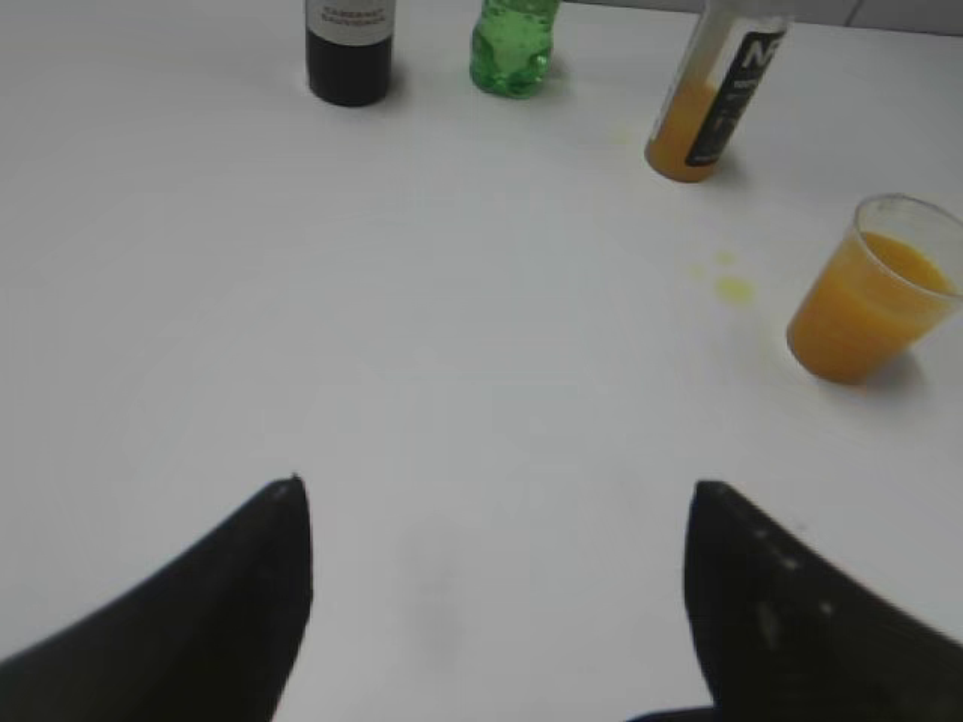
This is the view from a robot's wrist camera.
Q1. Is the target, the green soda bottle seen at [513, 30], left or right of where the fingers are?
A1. right

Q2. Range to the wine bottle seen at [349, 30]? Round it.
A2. 0.47 m

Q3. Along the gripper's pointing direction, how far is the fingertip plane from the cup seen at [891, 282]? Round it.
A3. 0.23 m

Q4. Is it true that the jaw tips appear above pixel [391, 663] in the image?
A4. yes

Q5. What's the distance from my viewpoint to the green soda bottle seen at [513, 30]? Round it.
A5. 0.50 m

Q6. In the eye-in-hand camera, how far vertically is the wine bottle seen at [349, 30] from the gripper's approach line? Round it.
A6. up: 0.09 m

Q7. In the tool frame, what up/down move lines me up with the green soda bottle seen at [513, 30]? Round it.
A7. up: 0.09 m

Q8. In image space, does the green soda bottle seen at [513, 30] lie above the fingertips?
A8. yes

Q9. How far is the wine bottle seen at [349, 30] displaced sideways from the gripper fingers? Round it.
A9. left: 0.09 m

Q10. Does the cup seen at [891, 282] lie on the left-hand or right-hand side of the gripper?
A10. right

